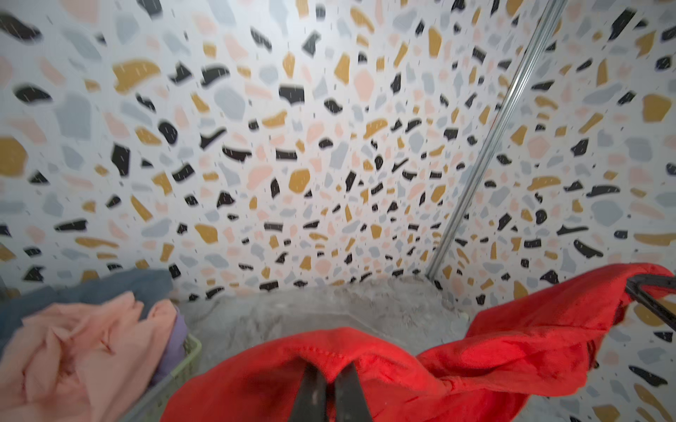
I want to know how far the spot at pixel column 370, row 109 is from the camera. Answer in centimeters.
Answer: 59.6 centimeters
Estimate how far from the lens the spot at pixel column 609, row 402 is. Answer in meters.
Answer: 0.550 meters
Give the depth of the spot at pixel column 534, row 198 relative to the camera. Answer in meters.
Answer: 0.699 meters
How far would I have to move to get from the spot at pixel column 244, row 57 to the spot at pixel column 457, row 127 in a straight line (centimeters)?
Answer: 61.4 centimeters
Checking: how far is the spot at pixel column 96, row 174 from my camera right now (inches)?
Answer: 17.2 inches
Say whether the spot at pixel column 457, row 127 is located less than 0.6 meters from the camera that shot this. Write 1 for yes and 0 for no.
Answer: 0
